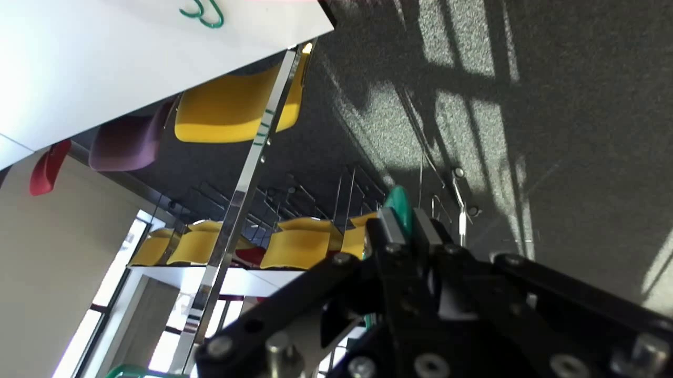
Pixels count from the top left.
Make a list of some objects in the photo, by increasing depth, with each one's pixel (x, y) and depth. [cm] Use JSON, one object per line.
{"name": "yellow chair", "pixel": [225, 108], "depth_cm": 111.9}
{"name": "purple chair", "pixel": [124, 143], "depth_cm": 142.4}
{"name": "red chair", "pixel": [44, 173], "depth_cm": 187.4}
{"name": "yellow chair", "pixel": [353, 240], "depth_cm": 213.1}
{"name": "yellow chair", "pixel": [303, 249], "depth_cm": 228.2}
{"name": "yellow chair", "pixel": [305, 223], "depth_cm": 241.6}
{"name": "yellow chair", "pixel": [194, 247], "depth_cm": 279.6}
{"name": "yellow chair", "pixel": [152, 249], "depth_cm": 329.9}

